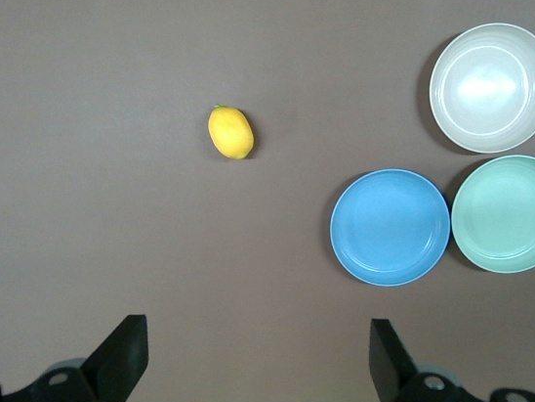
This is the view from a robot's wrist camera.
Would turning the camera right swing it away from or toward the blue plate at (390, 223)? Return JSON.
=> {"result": "toward"}
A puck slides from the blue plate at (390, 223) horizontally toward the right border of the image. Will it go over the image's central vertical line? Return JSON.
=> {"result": "no"}
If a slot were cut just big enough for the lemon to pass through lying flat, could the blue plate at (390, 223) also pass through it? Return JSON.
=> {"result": "no"}
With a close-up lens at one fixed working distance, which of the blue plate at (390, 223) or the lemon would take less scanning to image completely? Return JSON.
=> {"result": "the lemon"}
